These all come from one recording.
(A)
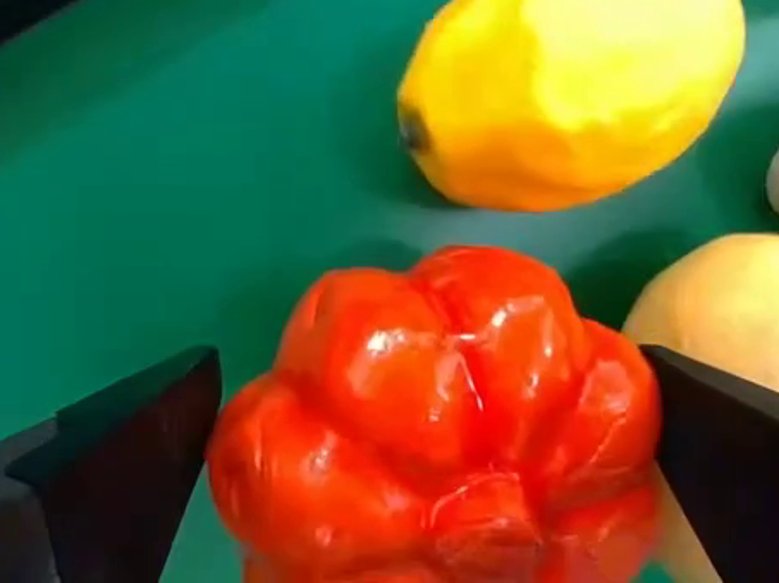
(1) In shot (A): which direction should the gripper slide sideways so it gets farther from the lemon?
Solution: left
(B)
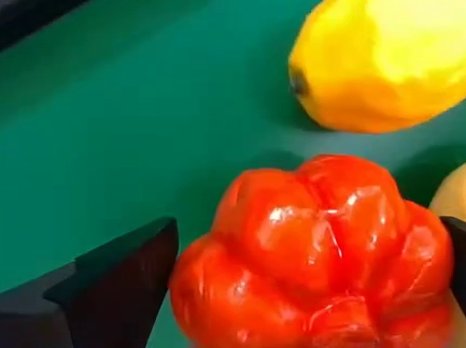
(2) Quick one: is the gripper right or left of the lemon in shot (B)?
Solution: left
